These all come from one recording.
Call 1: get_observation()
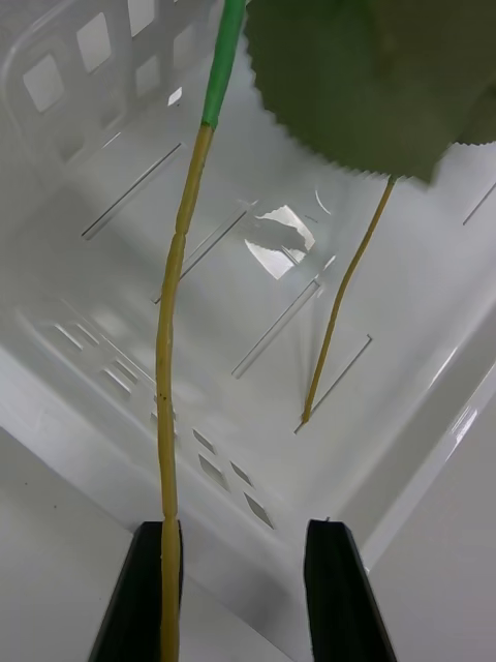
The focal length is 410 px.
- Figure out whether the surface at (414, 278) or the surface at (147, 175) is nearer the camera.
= surface at (147, 175)
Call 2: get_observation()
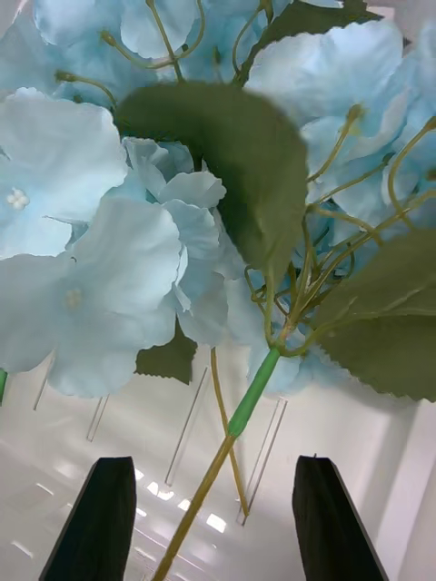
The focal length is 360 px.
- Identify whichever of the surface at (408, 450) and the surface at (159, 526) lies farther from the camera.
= surface at (159, 526)
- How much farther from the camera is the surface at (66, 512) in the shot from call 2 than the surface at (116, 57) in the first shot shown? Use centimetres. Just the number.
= 3.5
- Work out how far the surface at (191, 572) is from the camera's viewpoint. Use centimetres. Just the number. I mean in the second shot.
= 19.6
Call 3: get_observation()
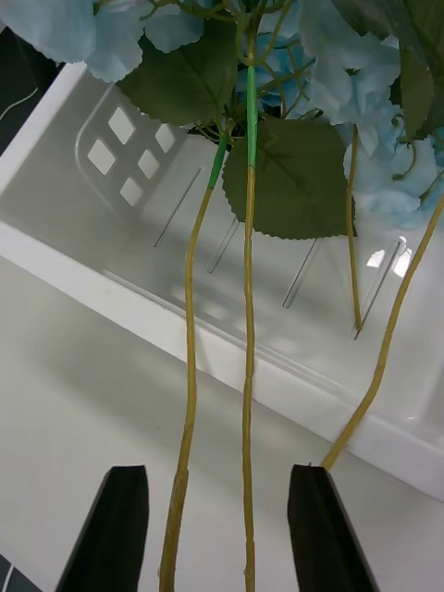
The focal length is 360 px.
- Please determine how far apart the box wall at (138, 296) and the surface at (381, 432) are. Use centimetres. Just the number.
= 10.4
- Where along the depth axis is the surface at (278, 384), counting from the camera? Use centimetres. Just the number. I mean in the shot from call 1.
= 23.5
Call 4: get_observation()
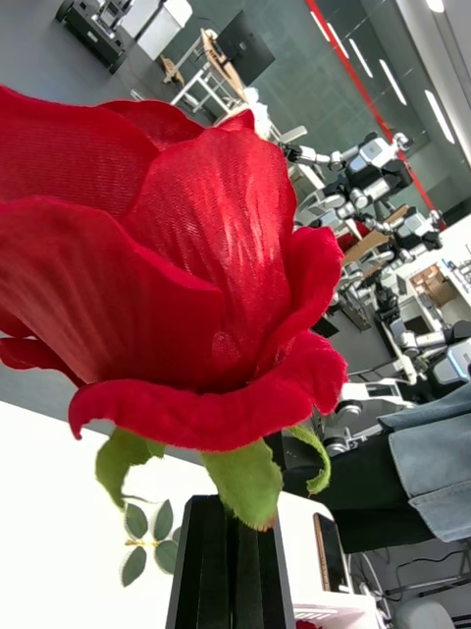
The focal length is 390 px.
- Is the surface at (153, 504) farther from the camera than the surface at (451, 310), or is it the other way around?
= surface at (451, 310)
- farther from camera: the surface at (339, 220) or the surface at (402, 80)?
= surface at (402, 80)
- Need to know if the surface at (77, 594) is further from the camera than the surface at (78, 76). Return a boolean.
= False
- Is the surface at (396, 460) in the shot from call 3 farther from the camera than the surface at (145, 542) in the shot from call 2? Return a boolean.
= False
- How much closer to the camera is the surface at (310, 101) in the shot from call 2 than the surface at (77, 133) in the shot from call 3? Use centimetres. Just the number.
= 9.0
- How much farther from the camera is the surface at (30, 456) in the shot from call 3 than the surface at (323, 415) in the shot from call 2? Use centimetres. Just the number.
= 7.0
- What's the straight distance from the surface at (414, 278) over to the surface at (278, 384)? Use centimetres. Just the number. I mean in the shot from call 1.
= 11.4
